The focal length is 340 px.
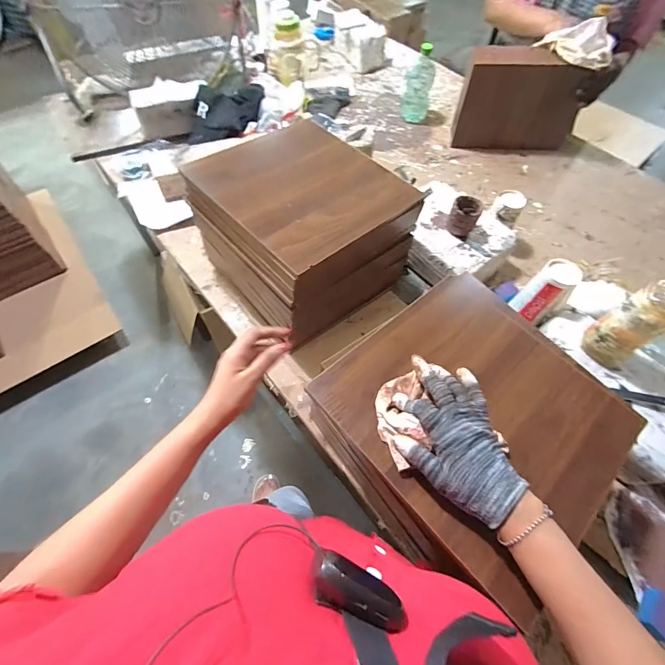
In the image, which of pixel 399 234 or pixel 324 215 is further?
pixel 399 234

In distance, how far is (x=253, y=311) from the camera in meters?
0.747

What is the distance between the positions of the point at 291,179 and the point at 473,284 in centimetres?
37.6

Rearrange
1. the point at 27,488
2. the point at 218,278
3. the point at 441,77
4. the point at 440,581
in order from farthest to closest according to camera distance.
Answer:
the point at 27,488, the point at 441,77, the point at 218,278, the point at 440,581

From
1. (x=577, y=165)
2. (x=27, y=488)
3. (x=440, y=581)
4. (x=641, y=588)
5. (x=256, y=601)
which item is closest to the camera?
(x=256, y=601)

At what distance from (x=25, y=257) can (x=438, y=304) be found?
198.7 cm

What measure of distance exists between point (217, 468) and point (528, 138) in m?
1.651

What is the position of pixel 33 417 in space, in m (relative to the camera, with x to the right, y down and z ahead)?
(-1.389, 0.396, 1.594)

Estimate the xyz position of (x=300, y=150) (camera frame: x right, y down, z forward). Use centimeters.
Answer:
(-6.7, -37.6, 71.3)

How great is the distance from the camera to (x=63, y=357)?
166.2 centimetres

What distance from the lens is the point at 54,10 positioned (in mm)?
934

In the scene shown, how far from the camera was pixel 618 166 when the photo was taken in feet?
3.541

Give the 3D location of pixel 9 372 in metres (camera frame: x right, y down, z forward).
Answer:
(-1.500, 0.184, 1.596)

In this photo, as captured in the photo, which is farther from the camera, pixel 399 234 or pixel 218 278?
pixel 218 278

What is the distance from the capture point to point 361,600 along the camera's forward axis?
0.679ft

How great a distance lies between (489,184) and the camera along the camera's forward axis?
40.54 inches

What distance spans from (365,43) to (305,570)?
1.602 m

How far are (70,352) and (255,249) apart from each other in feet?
5.231

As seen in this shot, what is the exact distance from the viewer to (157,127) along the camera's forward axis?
1.035 metres

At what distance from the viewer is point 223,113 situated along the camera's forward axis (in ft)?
3.283

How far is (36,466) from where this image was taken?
5.089ft

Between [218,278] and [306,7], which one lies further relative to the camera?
[306,7]

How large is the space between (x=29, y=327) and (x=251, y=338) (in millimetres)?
1838
